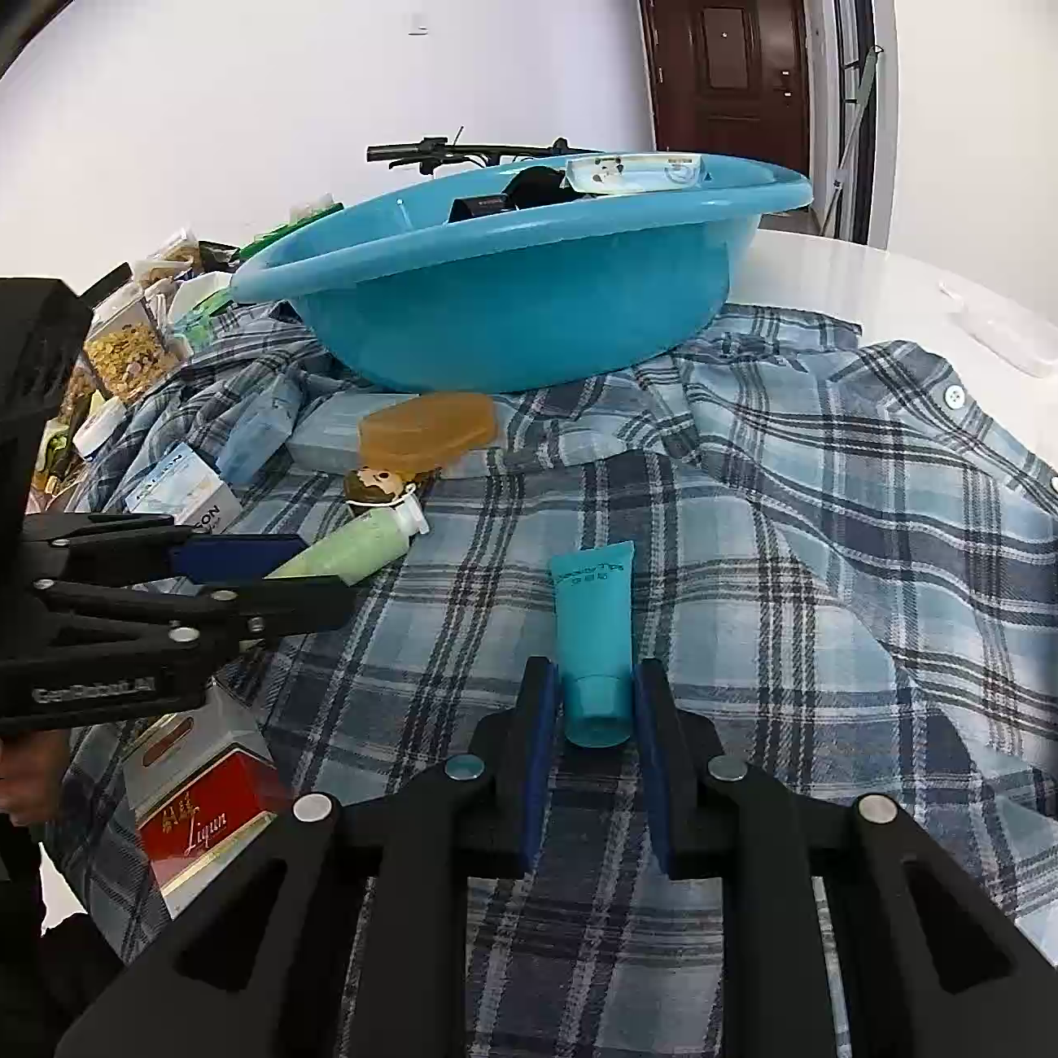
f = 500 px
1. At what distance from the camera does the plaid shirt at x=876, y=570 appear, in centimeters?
15 centimeters
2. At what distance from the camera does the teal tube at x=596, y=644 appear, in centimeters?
13 centimeters
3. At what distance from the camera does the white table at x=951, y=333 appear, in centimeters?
26 centimeters
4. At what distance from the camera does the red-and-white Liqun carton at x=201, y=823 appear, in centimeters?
9 centimeters
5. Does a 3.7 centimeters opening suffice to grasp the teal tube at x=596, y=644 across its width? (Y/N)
Y
